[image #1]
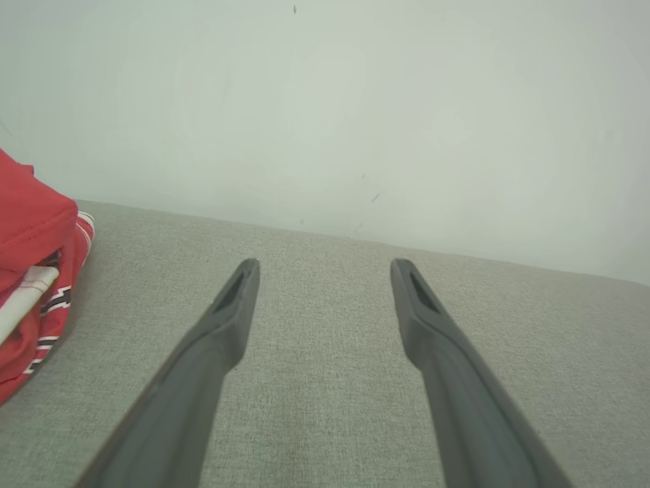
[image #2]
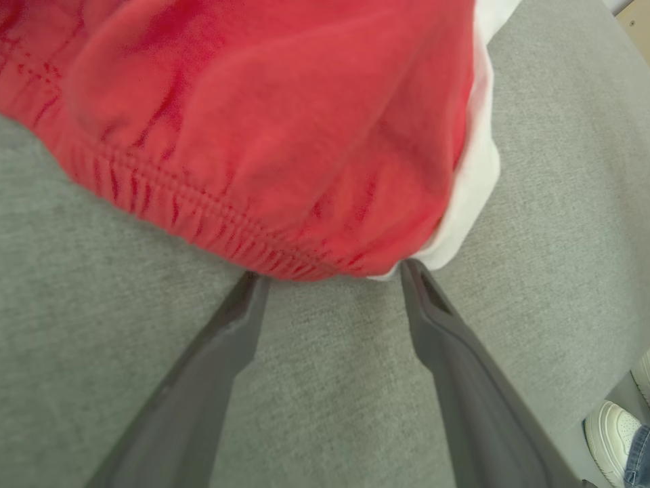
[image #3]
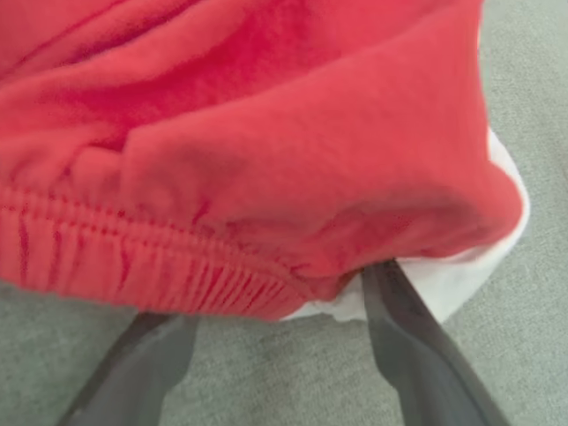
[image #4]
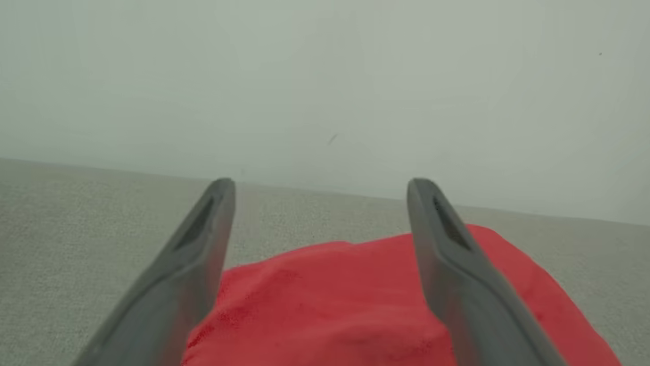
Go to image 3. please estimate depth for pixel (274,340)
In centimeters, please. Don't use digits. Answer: twelve centimetres
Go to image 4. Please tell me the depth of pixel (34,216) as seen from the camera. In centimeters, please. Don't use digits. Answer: thirty-two centimetres
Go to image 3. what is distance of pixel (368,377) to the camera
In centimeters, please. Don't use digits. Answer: thirteen centimetres
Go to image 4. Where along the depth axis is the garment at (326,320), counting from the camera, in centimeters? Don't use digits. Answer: twenty-two centimetres
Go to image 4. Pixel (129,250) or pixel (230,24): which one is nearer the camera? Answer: pixel (129,250)
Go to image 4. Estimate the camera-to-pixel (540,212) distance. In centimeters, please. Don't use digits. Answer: seventy-five centimetres
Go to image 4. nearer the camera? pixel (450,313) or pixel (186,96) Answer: pixel (450,313)
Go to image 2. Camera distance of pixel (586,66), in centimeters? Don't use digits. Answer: twenty-three centimetres
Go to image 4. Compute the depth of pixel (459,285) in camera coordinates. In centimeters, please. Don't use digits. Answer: eight centimetres
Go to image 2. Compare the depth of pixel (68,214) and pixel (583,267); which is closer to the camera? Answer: pixel (68,214)
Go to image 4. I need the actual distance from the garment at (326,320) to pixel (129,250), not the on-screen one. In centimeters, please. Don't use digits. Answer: seventeen centimetres
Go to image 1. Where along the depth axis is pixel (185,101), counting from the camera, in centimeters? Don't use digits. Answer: forty-six centimetres
